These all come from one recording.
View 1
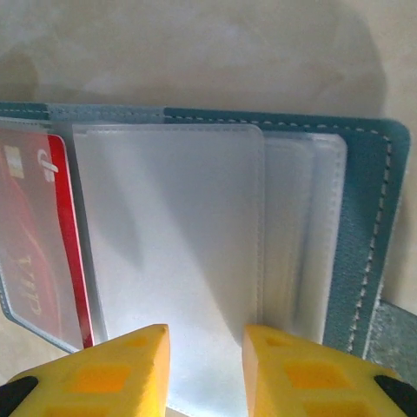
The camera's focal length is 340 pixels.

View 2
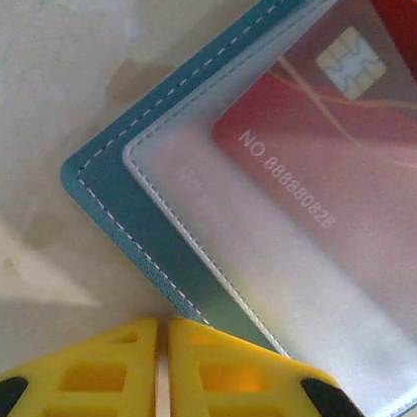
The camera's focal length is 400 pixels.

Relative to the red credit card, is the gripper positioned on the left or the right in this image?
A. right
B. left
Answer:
B.
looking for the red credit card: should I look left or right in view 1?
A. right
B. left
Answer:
B.
